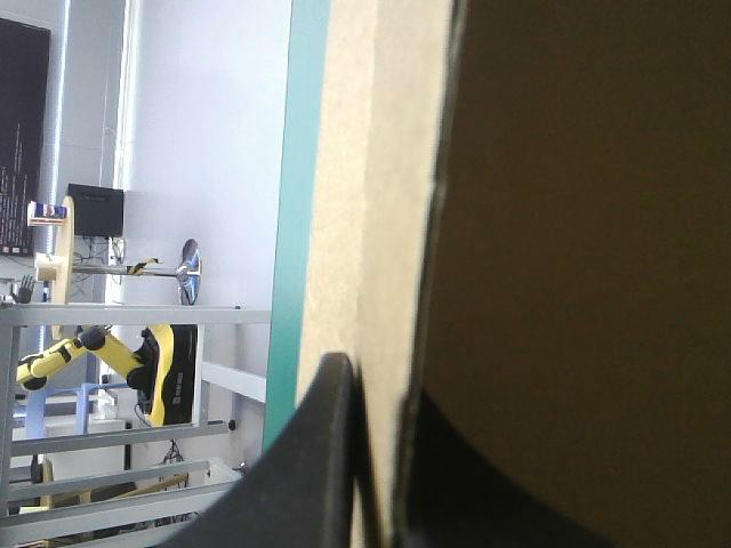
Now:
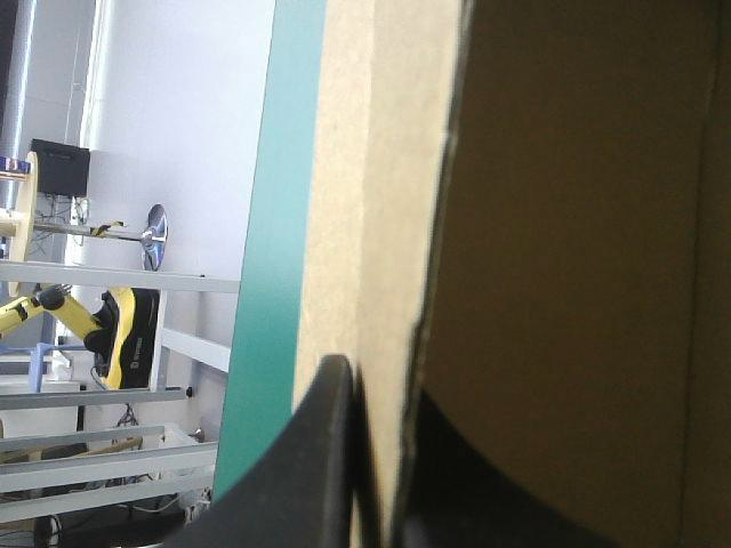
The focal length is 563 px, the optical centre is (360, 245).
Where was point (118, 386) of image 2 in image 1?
[161, 422]
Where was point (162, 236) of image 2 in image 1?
[197, 270]
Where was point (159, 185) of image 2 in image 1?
[191, 220]
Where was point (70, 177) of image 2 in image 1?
[106, 218]
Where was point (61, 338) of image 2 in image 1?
[104, 377]
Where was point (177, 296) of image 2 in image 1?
[214, 329]
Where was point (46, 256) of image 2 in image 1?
[87, 297]
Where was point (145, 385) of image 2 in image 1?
[188, 420]
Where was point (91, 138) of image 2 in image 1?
[125, 179]
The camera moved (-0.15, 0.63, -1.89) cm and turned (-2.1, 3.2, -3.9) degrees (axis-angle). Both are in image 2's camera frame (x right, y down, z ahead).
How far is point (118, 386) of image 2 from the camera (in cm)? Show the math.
Same point in image 1: (161, 422)
Lens distortion: small
Without the rotation = (161, 422) rotated by (2.1, -3.2, 3.9) degrees = (116, 388)
Disparity in x = 116 - 118 = -2 px, too small to triangulate
Depth by eye ~ 262.8 cm
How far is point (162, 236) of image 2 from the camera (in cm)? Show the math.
Same point in image 1: (197, 270)
Lens distortion: small
Without the rotation = (197, 270) rotated by (2.1, -3.2, 3.9) degrees = (162, 237)
Disparity in y = 237 - 236 = 1 px, too small to triangulate
Depth by eye ~ 305.7 cm
